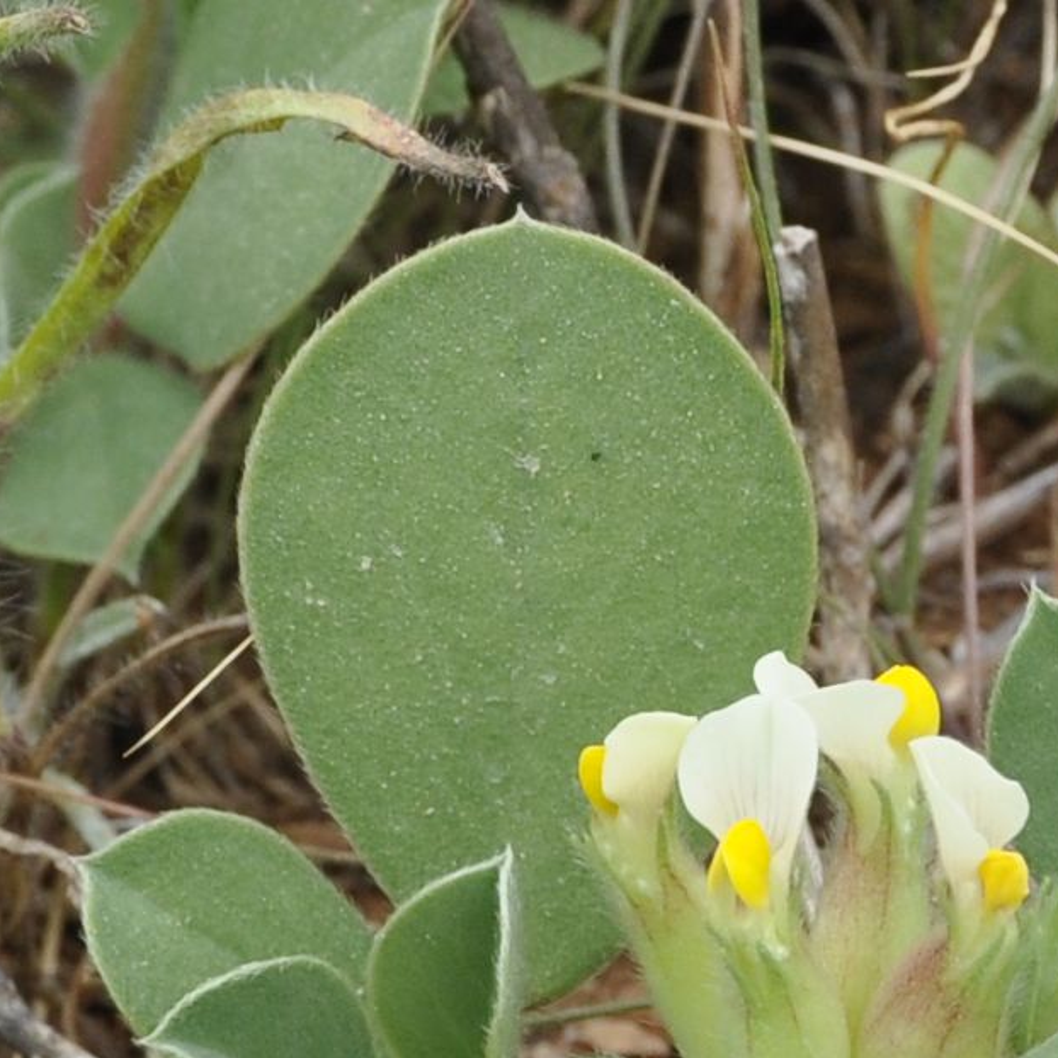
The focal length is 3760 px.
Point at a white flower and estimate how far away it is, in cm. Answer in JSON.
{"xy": [752, 791], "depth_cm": 21.9}
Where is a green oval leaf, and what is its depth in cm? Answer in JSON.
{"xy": [516, 551], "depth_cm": 23.1}
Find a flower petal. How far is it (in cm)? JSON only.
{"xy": [968, 810], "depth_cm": 22.2}
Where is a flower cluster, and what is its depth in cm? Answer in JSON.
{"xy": [810, 922], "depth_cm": 22.6}
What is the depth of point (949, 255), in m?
0.313
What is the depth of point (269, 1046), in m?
0.223
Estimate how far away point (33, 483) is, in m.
0.283
